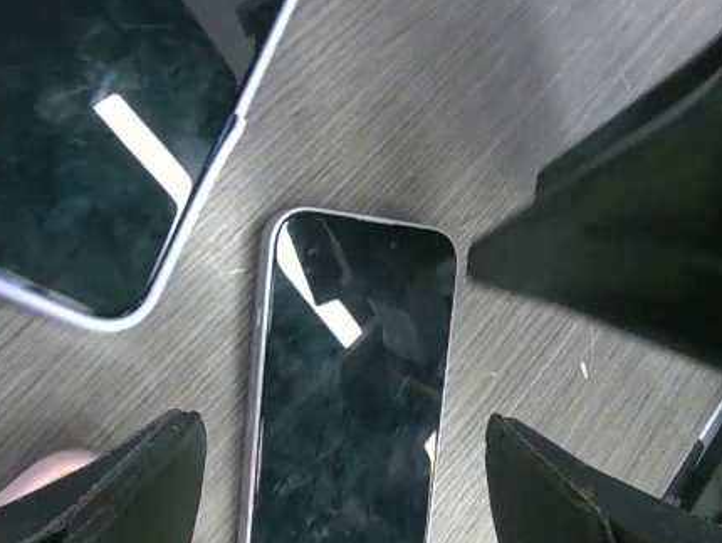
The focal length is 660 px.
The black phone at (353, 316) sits 2.6 inches from the gripper's fingertips.
